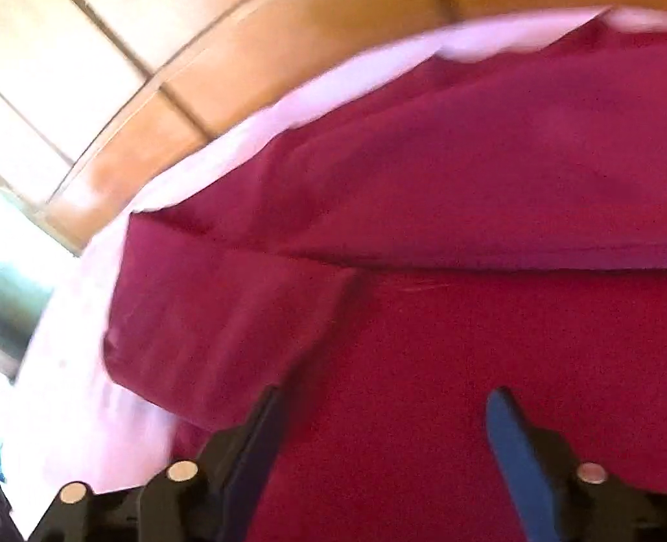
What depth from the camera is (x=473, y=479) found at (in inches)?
4.52

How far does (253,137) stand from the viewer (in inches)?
16.72

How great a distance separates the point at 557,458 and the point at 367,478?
0.270 feet

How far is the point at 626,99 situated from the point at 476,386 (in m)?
0.142

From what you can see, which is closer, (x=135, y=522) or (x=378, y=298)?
(x=135, y=522)

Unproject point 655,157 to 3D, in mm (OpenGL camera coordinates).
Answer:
(123, 48, -114)

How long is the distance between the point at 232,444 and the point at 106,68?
65.4 centimetres

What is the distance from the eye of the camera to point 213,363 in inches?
7.81

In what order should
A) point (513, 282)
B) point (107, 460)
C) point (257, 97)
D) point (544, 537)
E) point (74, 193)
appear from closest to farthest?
1. point (544, 537)
2. point (513, 282)
3. point (107, 460)
4. point (257, 97)
5. point (74, 193)

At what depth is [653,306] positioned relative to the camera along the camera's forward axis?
105 mm

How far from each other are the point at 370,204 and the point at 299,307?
0.205 ft

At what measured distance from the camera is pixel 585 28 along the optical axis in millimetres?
204

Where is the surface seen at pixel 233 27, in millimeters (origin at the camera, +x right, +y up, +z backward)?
(-130, 298, -416)

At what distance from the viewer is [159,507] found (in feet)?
0.208

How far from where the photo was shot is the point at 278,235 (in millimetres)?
242

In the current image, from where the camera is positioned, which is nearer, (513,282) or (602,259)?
(602,259)

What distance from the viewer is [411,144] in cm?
19.6

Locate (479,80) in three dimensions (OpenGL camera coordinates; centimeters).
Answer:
(7.1, 9.9, -17.8)

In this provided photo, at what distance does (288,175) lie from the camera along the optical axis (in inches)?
10.15

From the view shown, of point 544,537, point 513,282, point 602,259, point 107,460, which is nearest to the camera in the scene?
point 544,537

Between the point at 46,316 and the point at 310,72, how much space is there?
26.51 inches

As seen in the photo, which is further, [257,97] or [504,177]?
[257,97]

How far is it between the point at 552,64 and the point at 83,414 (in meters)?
0.466
